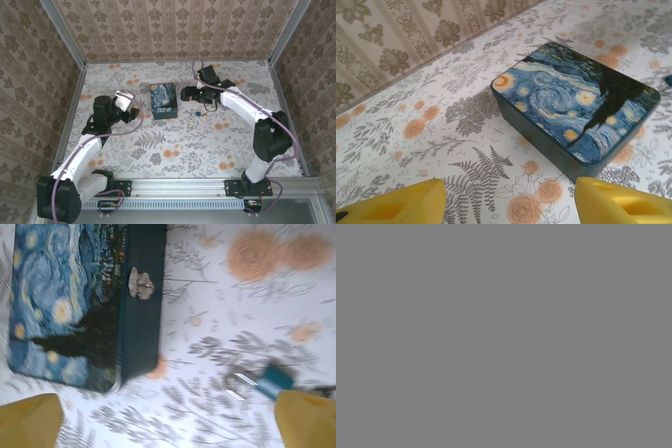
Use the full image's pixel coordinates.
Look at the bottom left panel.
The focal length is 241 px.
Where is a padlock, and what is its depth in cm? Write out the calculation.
Pixel: (273, 381)
Edge pixels: (226, 382), (293, 382)
Size in the image = 293 - 226 = 67 px
Actual size ≈ 5.5 cm
Depth = focal length × actual size / size in the image = 241 × 5.5 / 67 = 19.8 cm
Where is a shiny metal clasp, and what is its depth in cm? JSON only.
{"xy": [140, 283], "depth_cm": 19.7}
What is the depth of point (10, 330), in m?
0.226
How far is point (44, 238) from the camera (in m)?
0.213
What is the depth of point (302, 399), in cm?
8.0
